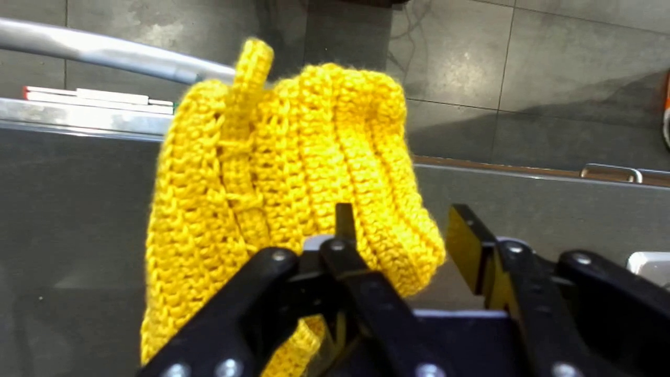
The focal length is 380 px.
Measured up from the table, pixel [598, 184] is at 0.0 centimetres.
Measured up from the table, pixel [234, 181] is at 5.2 centimetres.
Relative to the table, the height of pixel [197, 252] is 5.6 centimetres.
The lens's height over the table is 24.8 centimetres.
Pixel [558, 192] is 0.0 centimetres above the table.
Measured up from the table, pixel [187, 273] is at 5.7 centimetres.
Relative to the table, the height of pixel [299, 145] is 4.8 centimetres.
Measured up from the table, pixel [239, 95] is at 5.4 centimetres.
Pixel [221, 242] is 5.6 centimetres above the table.
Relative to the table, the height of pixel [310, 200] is 5.5 centimetres.
